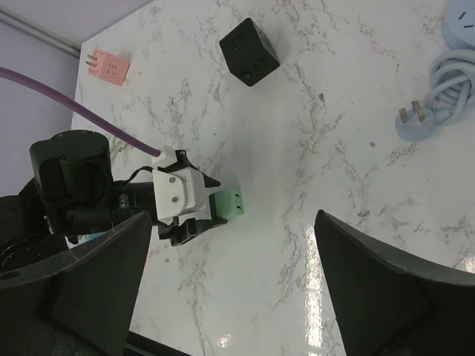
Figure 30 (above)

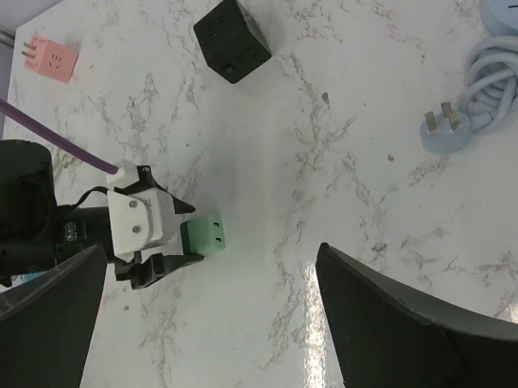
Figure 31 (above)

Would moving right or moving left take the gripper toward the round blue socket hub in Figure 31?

Right

